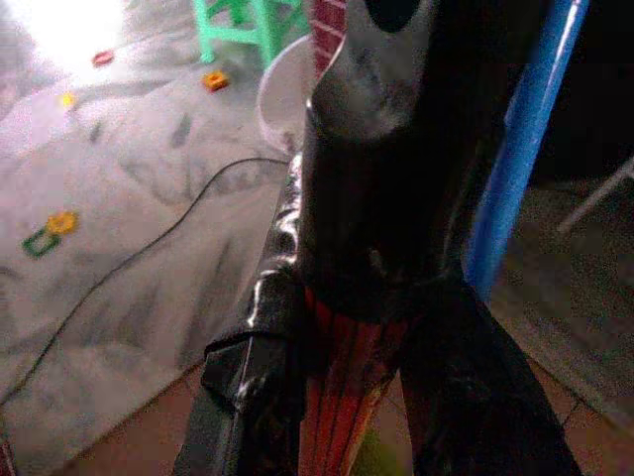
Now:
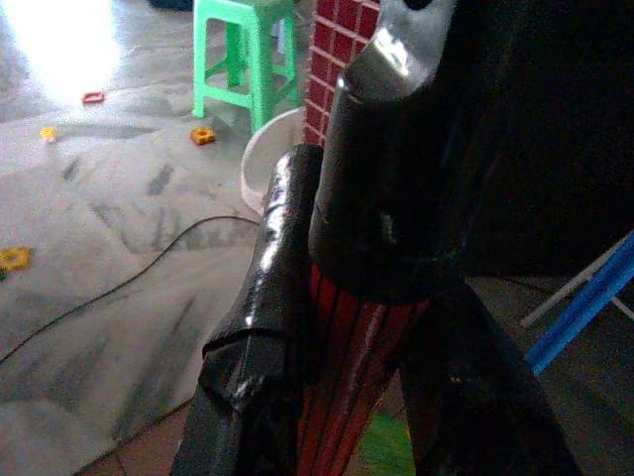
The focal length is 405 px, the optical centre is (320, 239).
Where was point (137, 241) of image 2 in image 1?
[169, 193]
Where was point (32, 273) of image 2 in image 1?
[81, 234]
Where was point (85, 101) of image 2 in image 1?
[95, 63]
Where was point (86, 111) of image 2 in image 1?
[98, 73]
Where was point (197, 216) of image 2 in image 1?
[222, 162]
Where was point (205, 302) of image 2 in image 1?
[242, 242]
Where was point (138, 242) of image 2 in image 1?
[170, 194]
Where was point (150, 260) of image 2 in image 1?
[184, 209]
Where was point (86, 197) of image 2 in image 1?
[115, 158]
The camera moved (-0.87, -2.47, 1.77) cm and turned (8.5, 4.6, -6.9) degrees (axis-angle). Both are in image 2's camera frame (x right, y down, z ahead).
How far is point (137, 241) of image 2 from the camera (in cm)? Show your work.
In image 1: (169, 193)
Lens distortion: small
With the camera's turn undone = (169, 193) rotated by (-8.5, -4.6, 6.9) degrees = (136, 232)
Shift in y = 232 - 241 = -9 px, too small to triangulate
Estimated depth ≈ 105.5 cm
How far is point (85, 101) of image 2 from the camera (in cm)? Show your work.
In image 1: (95, 63)
Lens distortion: small
With the camera's turn undone = (95, 63) rotated by (-8.5, -4.6, 6.9) degrees = (84, 97)
Shift in y = 97 - 101 = -4 px, too small to triangulate
Estimated depth ≈ 146.9 cm
